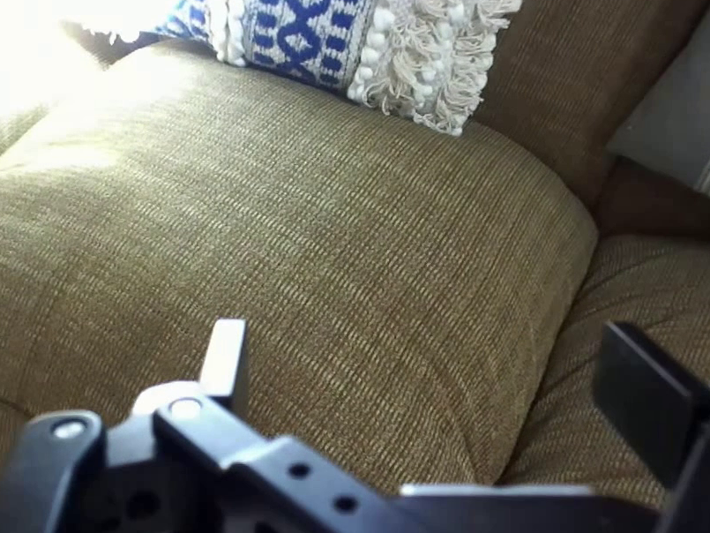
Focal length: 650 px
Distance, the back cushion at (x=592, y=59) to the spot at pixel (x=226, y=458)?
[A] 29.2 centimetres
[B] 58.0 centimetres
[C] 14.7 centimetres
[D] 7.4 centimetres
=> [B]
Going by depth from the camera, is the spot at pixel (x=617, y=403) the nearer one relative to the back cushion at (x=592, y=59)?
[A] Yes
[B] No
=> [A]
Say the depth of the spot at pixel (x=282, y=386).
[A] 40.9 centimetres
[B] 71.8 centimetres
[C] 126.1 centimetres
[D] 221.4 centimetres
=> [A]
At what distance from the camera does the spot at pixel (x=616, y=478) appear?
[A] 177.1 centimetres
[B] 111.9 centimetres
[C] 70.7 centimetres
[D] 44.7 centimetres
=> [D]
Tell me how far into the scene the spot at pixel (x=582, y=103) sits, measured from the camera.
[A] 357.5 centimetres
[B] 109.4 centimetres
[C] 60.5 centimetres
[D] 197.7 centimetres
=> [C]
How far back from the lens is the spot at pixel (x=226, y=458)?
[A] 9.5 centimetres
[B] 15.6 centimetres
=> [A]
